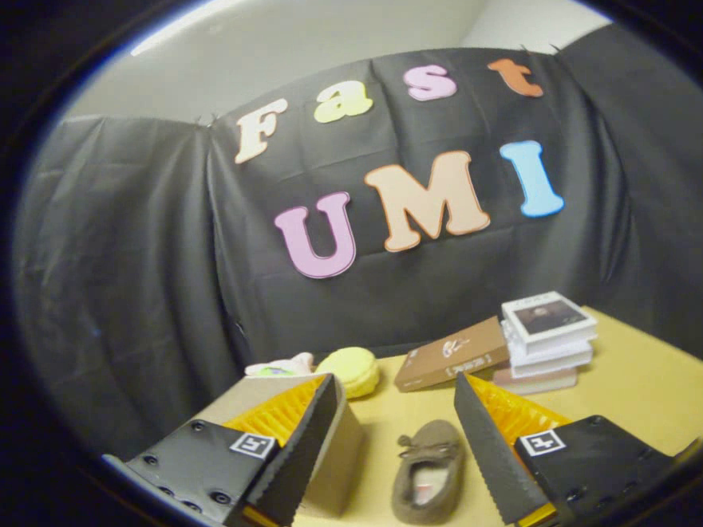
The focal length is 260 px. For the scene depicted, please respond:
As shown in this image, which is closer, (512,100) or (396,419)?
(396,419)

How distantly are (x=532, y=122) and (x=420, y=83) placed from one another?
1.531 feet

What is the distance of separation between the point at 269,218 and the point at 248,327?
0.490m

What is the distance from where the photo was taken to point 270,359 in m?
0.983

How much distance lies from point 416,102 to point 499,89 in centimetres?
35.2

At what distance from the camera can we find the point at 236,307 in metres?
0.973

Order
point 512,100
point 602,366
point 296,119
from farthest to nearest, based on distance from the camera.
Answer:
1. point 296,119
2. point 512,100
3. point 602,366

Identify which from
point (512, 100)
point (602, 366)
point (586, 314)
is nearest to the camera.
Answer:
point (602, 366)

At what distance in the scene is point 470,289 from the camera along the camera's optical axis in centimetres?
80.3

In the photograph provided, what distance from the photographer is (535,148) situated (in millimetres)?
683

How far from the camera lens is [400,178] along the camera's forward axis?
2.731 ft

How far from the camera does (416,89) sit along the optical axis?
778 millimetres

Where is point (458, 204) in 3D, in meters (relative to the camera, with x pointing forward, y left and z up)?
(0.790, -0.343, 0.229)

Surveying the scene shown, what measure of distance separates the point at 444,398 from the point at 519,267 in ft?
1.915

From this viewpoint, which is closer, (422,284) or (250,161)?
(422,284)

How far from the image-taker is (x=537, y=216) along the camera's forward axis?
71.6cm

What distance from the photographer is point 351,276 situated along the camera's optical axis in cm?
91.1

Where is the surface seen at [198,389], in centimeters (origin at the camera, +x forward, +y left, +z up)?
(81.3, 66.3, -55.8)

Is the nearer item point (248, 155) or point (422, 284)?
point (422, 284)

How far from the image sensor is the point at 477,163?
2.484 feet

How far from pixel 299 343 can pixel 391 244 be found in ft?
1.876

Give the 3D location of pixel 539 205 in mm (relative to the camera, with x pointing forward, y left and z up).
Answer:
(707, -626, 245)

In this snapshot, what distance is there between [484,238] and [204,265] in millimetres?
1039
